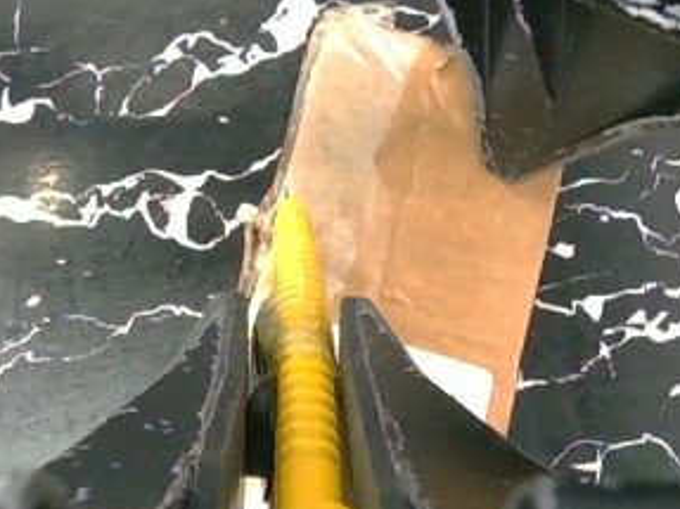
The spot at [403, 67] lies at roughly 24.2 centimetres from the camera.
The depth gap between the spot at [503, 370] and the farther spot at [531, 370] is 7.5 centimetres.
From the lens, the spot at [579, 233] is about 32.0 centimetres away.
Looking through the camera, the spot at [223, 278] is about 30.4 centimetres away.
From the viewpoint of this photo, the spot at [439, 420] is 9.4 centimetres away.
